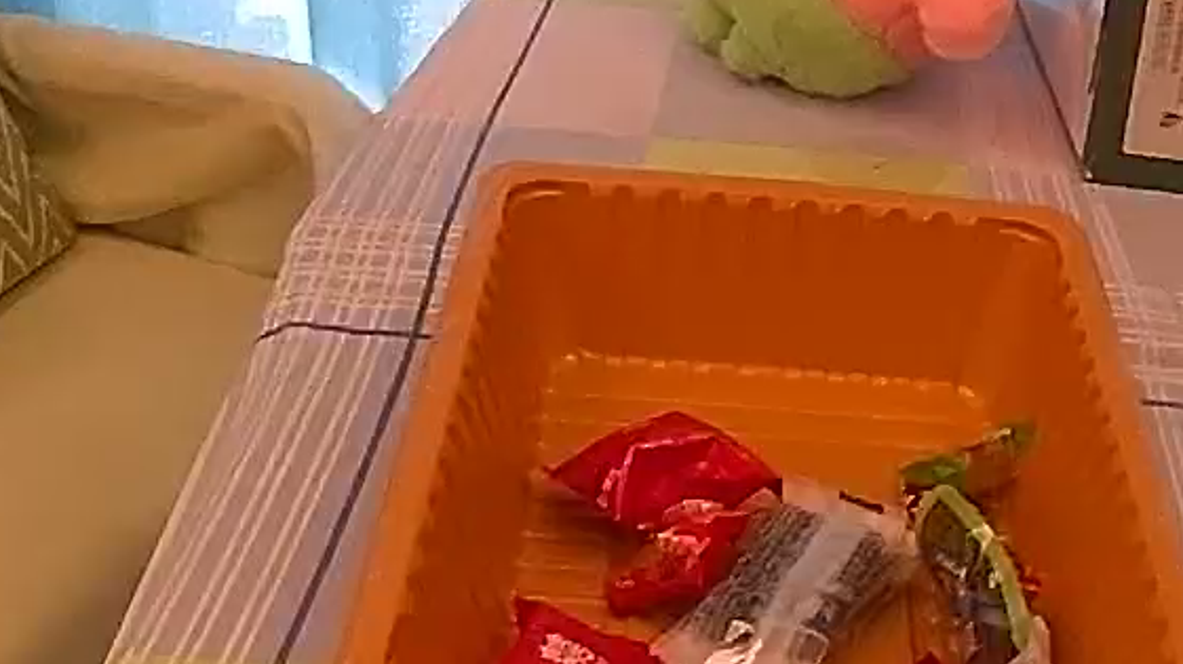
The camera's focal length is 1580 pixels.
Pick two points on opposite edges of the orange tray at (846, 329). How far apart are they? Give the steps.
Actual size ≈ 21.6 cm
Opposite edges: (389, 483), (1180, 540)
Size in pixels = √((1180 − 389)² + (540 − 483)²) = 793 px
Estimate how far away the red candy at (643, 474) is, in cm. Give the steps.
Actual size ≈ 5.6 cm
Opposite edges: (573, 495), (743, 446)
Size in pixels = √((743 − 573)² + (495 − 446)²) = 177 px
Distance = focal length × actual size ÷ size in pixels = 1580 × 5.6 ÷ 177 = 50.0 cm
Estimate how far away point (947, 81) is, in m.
0.786
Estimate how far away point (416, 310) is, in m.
0.601
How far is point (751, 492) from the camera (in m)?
0.496
